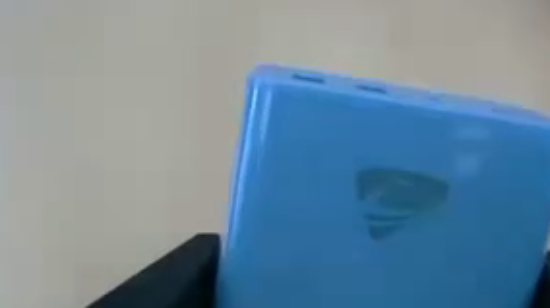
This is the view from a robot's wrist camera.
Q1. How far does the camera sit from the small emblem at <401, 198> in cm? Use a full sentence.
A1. The small emblem at <401, 198> appears at a camera distance of 8.4cm.

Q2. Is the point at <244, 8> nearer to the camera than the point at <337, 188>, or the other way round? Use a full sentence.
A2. Looking at the point at <337, 188> and the point at <244, 8>, what sits nearer the lens is the point at <337, 188>.

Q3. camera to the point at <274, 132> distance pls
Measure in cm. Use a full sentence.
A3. Relative to the camera, the point at <274, 132> sits at a depth of 8.4cm.

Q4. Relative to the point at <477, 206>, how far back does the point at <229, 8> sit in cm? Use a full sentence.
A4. From the viewpoint, the point at <229, 8> is farther than the point at <477, 206> by approximately 12.9cm.

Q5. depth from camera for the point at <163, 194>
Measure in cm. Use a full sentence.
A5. Judging by eye, the point at <163, 194> is 20.6cm from the camera.

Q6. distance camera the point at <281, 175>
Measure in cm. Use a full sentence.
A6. Seen from the camera, the point at <281, 175> lies at a depth of 8.4cm.

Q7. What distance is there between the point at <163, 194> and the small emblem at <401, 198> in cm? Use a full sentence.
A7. distance from the point at <163, 194> to the small emblem at <401, 198> is roughly 13.3cm

